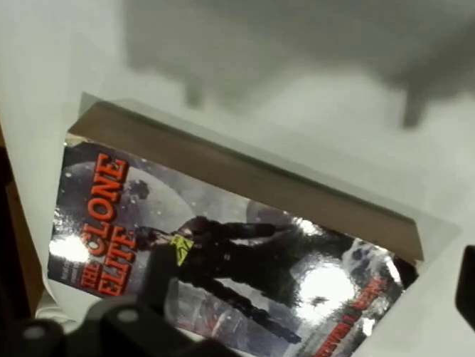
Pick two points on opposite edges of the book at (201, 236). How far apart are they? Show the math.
True span ≈ 16.8 cm
Opposite edges: (60, 183), (389, 308)
Span in the image = √((389 - 60)² + (308 - 183)²) = 352 px
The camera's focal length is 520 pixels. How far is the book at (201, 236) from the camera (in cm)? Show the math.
Distance = focal length · true span / span in the image = 520 · 16.8 / 352 = 24.8 cm
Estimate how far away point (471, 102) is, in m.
0.229
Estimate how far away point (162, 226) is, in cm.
25.1
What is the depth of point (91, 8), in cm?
23.9
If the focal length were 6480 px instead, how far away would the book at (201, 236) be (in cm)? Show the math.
Distance = focal length · true span / span in the image = 6480 · 16.8 / 352 = 309.3 cm
